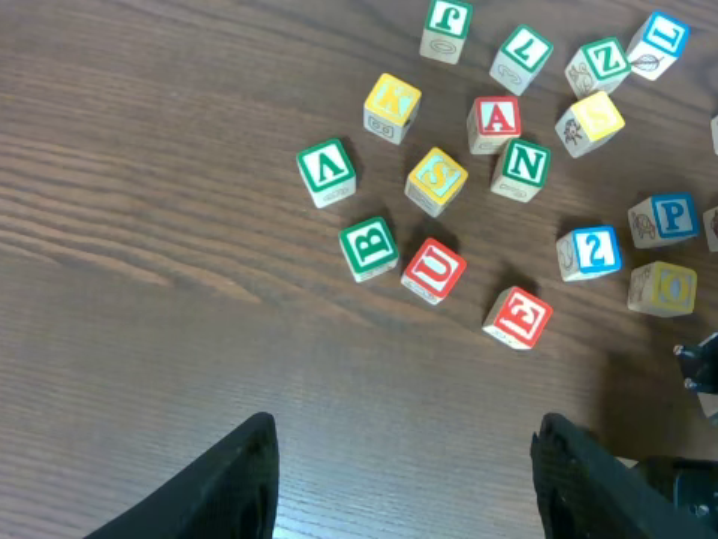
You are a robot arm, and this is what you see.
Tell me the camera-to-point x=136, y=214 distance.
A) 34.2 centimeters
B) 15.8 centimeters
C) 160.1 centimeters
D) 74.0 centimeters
A) 34.2 centimeters
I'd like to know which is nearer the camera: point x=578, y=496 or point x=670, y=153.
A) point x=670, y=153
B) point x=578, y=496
B) point x=578, y=496
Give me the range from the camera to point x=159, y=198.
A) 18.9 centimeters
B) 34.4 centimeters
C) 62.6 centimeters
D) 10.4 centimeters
B) 34.4 centimeters
